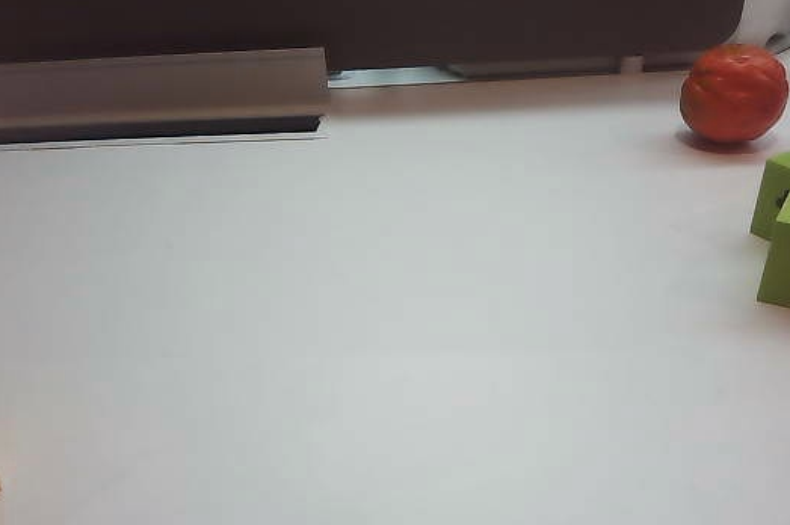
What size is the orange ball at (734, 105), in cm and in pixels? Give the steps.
Real span ≈ 7.5 cm
Edges: (734, 44), (734, 142)
Span in pixels = 142 − 44 = 98 px
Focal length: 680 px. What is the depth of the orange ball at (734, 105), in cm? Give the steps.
Depth = focal length × real span / span in pixels = 680 × 7.5 / 98 = 52.0 cm
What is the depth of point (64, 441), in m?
0.318
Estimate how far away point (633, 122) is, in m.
0.625
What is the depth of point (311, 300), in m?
0.406
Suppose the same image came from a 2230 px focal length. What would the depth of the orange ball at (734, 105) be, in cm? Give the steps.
Depth = focal length × real span / span in pixels = 2230 × 7.5 / 98 = 170.7 cm
